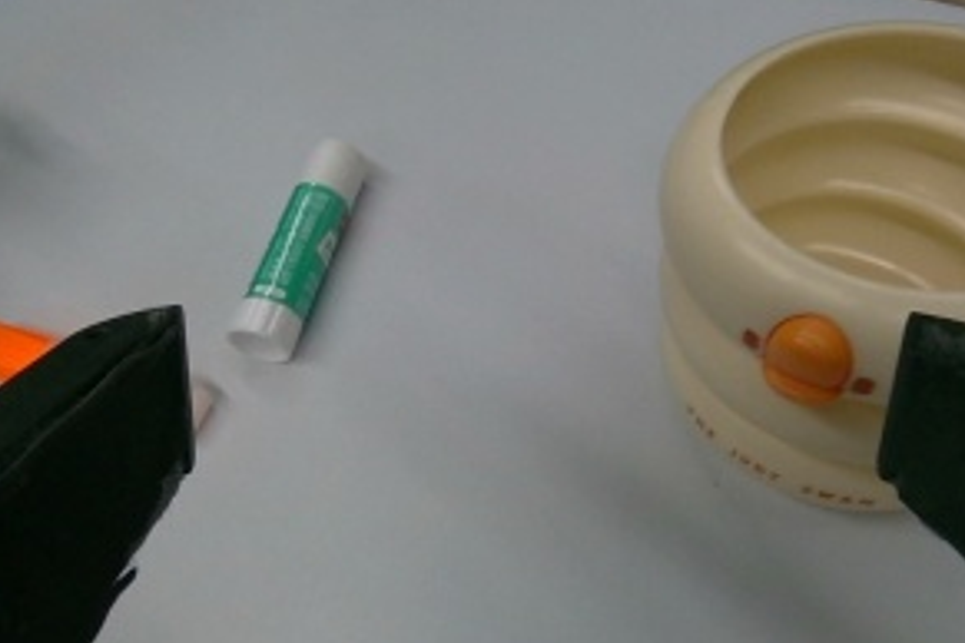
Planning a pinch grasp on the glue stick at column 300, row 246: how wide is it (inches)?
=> 1.0 in
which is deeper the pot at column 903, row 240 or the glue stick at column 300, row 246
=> The glue stick, by depth.
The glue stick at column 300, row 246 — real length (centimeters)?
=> Roughly 9.8 cm.
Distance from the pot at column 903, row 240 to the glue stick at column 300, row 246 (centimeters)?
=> Roughly 20.2 cm.
